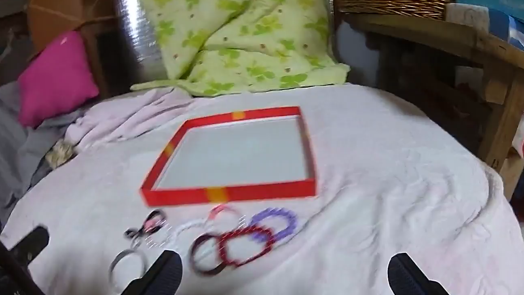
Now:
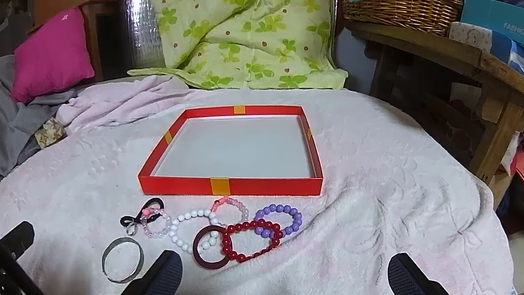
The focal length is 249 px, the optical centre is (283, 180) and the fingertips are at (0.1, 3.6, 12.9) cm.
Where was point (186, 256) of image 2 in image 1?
[185, 264]
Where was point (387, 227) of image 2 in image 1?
[386, 225]
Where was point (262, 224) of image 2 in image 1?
[256, 229]
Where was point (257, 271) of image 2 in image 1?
[251, 276]
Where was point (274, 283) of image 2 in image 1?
[268, 287]
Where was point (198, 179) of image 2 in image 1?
[196, 188]
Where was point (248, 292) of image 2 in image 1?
out of view
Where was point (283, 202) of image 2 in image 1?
[279, 205]
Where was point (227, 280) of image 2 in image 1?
[222, 286]
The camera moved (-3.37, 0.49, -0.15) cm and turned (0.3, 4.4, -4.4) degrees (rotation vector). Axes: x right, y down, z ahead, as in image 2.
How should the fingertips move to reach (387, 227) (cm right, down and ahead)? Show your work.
Same point in image 1: (386, 225)
Lens distortion: too large to triangulate
Depth by eye ≈ 30.2 cm
Right of the camera ≈ 13.7 cm
Down from the camera ≈ 6.2 cm
Offset = (right, down, depth) - fingertips = (13.7, 6.2, 30.2) - (0.1, 3.6, 12.9) = (13.6, 2.6, 17.3) cm
Between the fingers? no
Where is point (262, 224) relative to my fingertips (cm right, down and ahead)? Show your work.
Same point in image 1: (256, 229)
Lens distortion: small
Corrected for the turn = (256, 229) rotated by (-0.3, -4.4, 4.4) degrees = (233, 228)
Shift in x = 233 - 262 = -29 px
Pixels from centre = 233 - 283 = -50 px
Depth = (focal length × move right - pixels from centre × move ahead) / shift = (249 × (-3.37) - (-50) × (-0.15)) / (-29) = (-839.13 - 7.5) / (-29) = -846.63 / (-29) = 29.2 cm
Right of the camera = (x - centre x) × depth / focal length = (262 - 283) × 29.2 / 249 = -2.5 cm
Down from the camera = (y - centre y) × depth / focal length = (224 - 180) × 29.2 / 249 = 5.2 cm
Offset = (right, down, depth) - fingertips = (-2.5, 5.2, 29.2) - (0.1, 3.6, 12.9) = (-2.6, 1.6, 16.3) cm
Between the fingers? no
